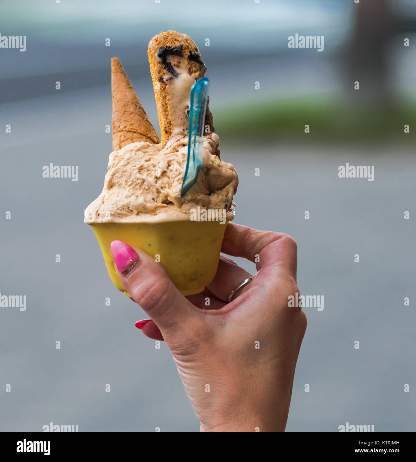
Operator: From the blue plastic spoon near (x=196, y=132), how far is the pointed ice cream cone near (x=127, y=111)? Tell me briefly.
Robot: Roughly 0.061 m.
